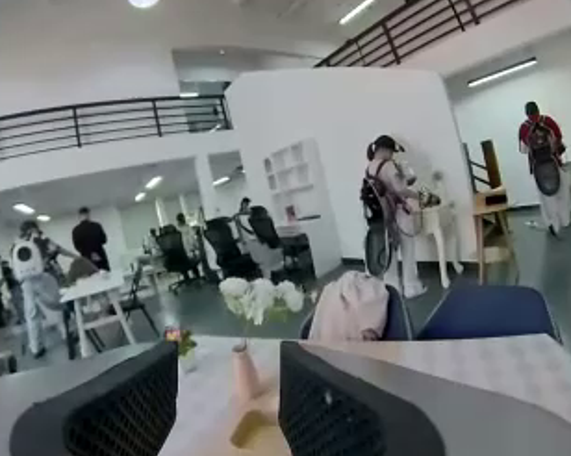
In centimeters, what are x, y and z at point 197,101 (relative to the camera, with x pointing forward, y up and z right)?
(532.5, 269.1, -177.4)

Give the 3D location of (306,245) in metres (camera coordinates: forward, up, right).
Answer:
(3.903, -0.241, 0.296)

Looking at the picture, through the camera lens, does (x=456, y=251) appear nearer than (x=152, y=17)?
Yes

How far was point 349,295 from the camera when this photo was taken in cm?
94.6

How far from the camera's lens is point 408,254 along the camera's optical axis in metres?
2.631

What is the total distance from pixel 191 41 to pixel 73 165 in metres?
3.794

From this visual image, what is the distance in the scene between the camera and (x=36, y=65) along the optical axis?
3.278 meters

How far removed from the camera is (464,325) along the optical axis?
780 millimetres

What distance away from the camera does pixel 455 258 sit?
2877 mm

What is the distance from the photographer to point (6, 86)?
2976mm

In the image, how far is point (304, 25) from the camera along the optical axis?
23.279ft

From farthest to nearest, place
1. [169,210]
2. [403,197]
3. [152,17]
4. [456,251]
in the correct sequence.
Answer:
1. [169,210]
2. [152,17]
3. [456,251]
4. [403,197]

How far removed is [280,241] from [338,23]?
7748 millimetres

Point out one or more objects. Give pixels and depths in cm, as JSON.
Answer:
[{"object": "container", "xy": [251, 429], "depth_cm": 51.2}]

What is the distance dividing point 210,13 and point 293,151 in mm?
4453

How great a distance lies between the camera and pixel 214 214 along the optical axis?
5154 millimetres

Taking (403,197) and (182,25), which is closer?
(403,197)

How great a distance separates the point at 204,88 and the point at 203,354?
6819 mm
